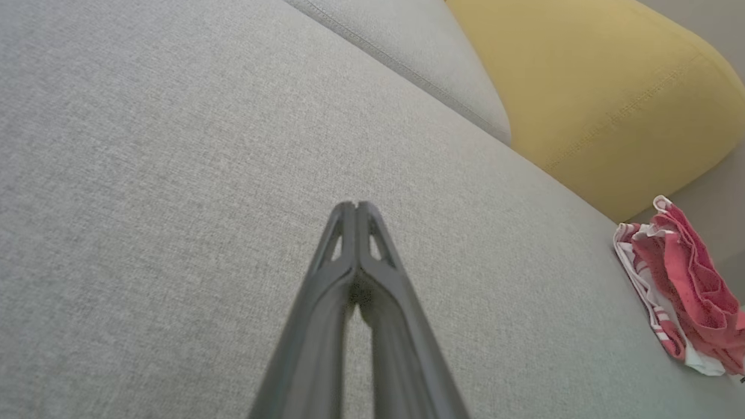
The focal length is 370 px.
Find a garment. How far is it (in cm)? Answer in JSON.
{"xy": [686, 288], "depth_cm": 36.8}
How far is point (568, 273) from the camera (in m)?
0.34
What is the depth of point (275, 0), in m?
0.40
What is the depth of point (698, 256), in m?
0.38
